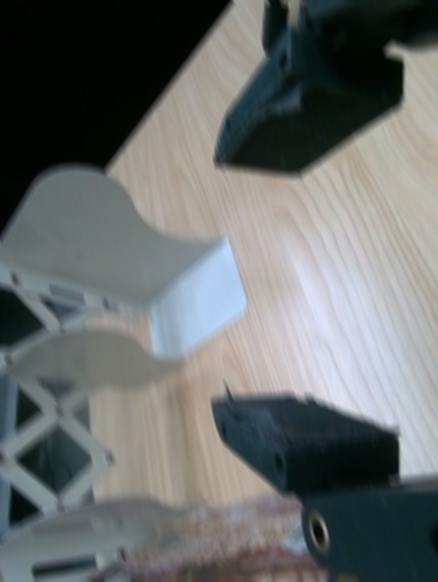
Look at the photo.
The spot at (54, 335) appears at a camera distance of 273 millimetres.
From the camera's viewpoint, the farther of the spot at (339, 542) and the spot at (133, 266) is the spot at (133, 266).
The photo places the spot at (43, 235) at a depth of 345 millimetres.
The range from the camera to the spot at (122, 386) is 380 millimetres.
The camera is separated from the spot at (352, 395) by 257 millimetres.
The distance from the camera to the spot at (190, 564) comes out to 231 millimetres.
